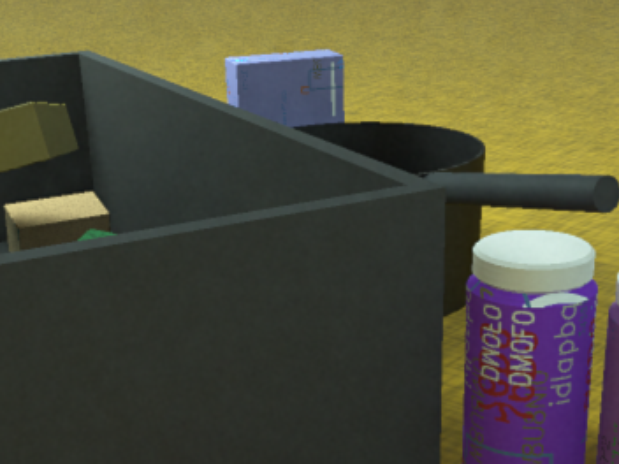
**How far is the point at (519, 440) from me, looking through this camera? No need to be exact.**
Approximately 53 cm.

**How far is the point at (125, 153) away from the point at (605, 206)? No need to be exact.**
That's roughly 45 cm.

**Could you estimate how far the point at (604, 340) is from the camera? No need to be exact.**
Close to 76 cm.

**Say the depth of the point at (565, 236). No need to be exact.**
That's 55 cm.

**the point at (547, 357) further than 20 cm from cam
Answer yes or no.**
Yes

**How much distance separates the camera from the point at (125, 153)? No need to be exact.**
Somewhere near 93 cm.

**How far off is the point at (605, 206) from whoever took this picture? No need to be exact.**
62 cm, roughly.

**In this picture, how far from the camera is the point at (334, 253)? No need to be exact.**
It's roughly 50 cm from the lens.

